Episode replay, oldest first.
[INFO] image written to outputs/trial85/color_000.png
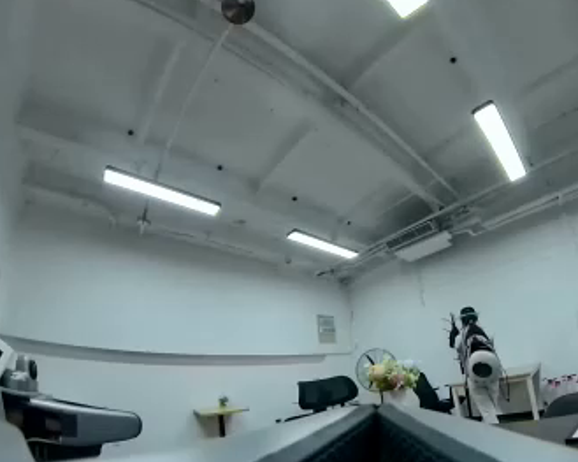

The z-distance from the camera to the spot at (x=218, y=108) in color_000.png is 2.69 metres.
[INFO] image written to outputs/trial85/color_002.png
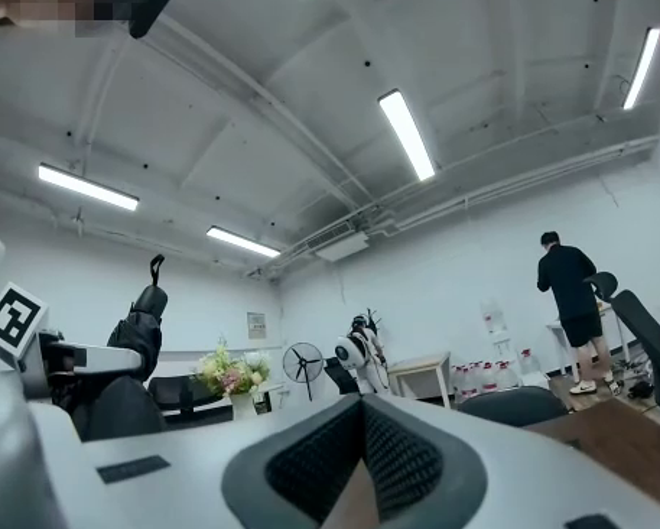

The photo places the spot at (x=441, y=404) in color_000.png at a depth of 2.81 metres.
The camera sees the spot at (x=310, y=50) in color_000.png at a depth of 2.22 metres.
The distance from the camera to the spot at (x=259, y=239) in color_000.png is 4.42 metres.
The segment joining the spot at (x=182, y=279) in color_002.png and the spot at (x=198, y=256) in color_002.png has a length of 0.51 metres.
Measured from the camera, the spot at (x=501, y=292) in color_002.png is 2.45 metres away.
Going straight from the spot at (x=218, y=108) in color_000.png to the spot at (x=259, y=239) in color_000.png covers 2.21 metres.
